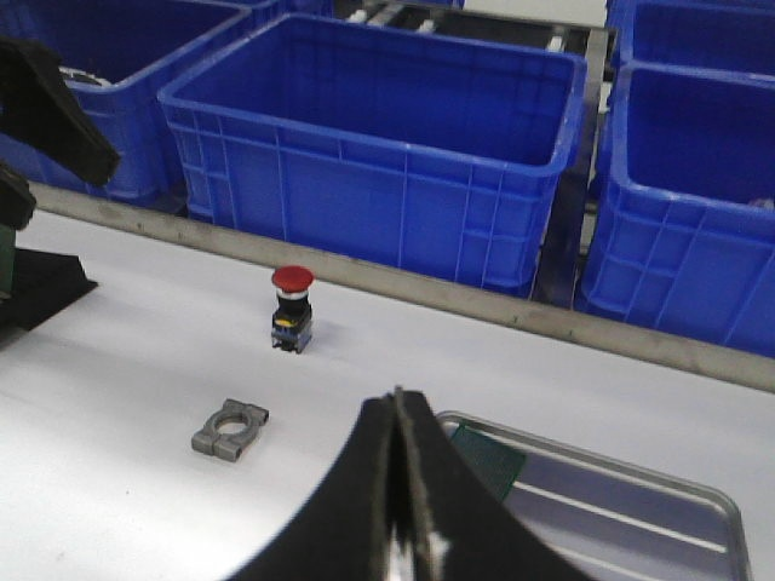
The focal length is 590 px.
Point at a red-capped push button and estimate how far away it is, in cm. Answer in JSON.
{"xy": [292, 279], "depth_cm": 54.3}
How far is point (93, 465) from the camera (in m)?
0.44
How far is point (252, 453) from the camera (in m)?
0.46
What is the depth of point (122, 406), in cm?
49.7
